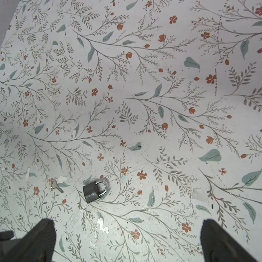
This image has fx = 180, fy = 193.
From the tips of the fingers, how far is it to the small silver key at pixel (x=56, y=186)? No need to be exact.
approximately 0.34 metres

